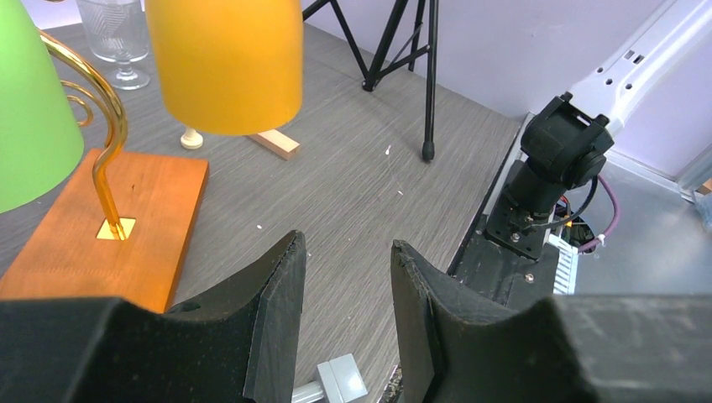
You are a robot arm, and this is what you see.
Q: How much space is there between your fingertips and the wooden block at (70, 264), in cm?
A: approx 27 cm
